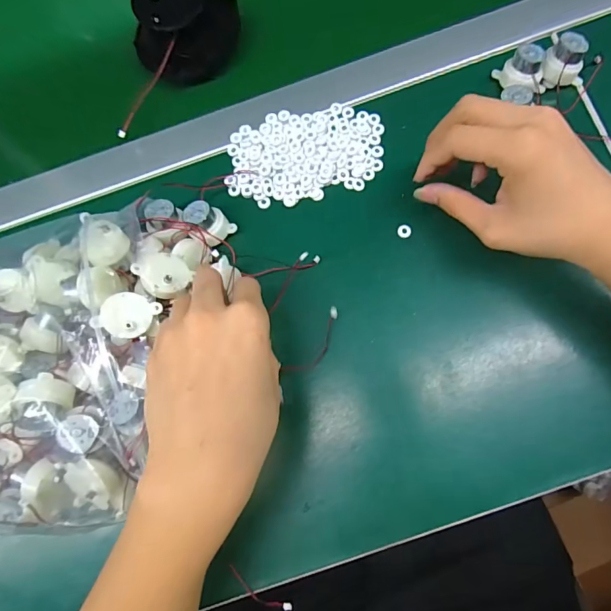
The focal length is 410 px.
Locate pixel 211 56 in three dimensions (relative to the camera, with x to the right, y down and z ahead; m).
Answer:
(-0.082, -0.219, 0.384)

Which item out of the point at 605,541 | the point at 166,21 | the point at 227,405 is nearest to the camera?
the point at 227,405

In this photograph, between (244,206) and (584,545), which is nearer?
(244,206)

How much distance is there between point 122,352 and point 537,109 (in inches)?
12.61

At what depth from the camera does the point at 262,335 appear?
23.7cm

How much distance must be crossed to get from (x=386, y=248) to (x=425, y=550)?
329mm

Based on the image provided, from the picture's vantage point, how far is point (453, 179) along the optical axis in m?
0.308

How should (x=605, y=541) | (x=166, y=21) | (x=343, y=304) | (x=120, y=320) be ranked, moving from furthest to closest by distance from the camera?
(x=605, y=541)
(x=166, y=21)
(x=343, y=304)
(x=120, y=320)

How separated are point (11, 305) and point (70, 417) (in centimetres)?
10.7

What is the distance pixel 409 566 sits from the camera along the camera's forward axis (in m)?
0.411

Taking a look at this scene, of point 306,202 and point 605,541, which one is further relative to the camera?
point 605,541

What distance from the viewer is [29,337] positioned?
297 millimetres

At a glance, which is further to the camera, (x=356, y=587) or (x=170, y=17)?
(x=356, y=587)

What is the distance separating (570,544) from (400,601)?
2.880 feet

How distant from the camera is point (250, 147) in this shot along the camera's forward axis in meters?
0.365

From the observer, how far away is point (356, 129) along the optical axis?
13.96 inches

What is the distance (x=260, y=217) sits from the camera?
0.349 m

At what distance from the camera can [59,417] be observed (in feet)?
0.899

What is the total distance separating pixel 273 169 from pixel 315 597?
0.425 m

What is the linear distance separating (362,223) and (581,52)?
0.693 feet

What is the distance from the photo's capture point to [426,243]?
32.3cm

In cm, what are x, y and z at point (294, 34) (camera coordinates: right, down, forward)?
(-1.9, -55.6, 87.7)

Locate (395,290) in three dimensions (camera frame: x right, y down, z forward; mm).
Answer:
(73, -12, 324)
